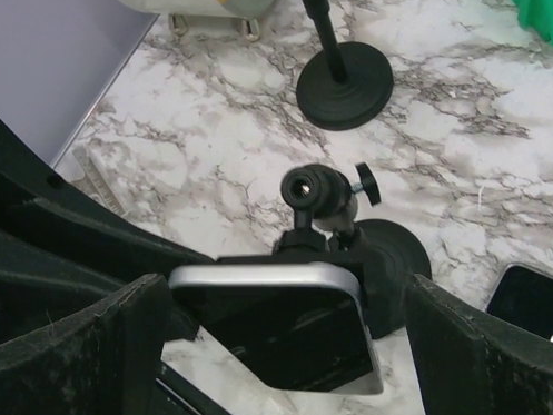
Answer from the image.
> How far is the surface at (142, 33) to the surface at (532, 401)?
73.9 centimetres or so.
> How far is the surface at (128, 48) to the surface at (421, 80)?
47.7 centimetres or so.
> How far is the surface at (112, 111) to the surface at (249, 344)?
54.1 centimetres or so.
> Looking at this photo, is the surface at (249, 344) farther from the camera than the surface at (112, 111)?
nope
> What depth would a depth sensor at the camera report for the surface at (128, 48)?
Roughly 72.0 centimetres.
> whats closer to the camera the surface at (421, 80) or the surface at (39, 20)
The surface at (421, 80) is closer to the camera.
